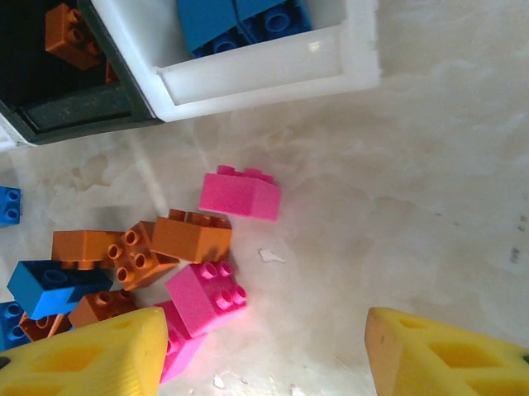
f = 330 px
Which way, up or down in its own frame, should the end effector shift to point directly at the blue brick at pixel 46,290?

Go down.

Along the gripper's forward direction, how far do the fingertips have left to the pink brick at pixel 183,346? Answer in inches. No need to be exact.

The pink brick at pixel 183,346: 2 inches.

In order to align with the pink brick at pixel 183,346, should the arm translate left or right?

Left, judging by the image.

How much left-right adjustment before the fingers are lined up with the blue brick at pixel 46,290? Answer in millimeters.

It's 125 millimeters left.

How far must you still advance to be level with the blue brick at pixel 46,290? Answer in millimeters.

76 millimeters from the fingertips.

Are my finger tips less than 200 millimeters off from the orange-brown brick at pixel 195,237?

yes

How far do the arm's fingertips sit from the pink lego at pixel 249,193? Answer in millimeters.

The pink lego at pixel 249,193 is 75 millimeters away.

